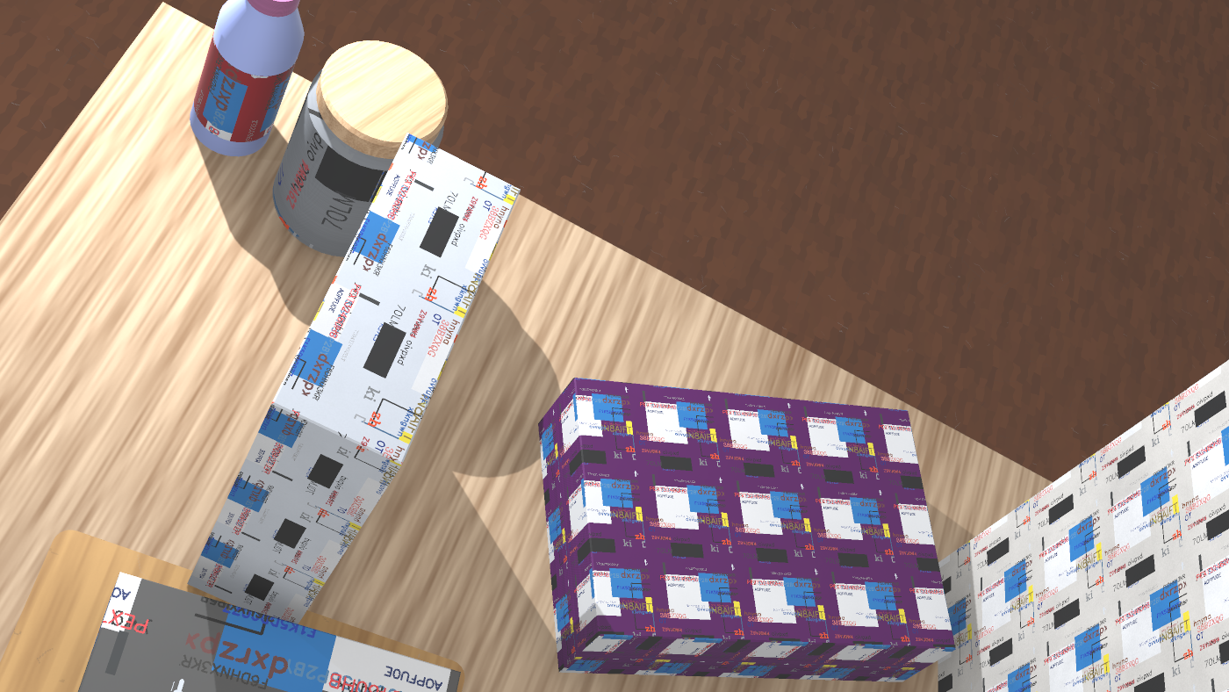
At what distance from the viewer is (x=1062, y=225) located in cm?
238.4

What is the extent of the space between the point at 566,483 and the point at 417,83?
9.34 inches

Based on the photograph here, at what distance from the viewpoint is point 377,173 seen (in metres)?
0.914

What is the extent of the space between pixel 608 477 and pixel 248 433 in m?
0.199

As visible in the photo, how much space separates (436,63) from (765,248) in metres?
0.480

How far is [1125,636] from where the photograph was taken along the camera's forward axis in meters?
0.845

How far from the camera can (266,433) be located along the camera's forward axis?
71.4cm

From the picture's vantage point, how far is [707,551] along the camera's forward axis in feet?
3.010

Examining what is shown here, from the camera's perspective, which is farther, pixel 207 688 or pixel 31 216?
pixel 31 216

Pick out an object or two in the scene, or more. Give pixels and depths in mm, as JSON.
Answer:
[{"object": "box", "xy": [356, 383], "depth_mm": 712}]

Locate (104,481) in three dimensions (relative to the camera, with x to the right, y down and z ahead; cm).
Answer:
(-26.6, 7.1, 87.1)

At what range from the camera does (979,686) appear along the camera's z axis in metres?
0.962

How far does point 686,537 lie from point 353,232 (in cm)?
26.0

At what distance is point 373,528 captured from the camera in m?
0.916

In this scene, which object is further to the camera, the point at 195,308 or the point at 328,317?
the point at 195,308

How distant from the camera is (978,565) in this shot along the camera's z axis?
1002mm

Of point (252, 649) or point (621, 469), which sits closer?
point (252, 649)

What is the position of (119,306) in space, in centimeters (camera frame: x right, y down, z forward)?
(-27.4, -2.2, 92.2)
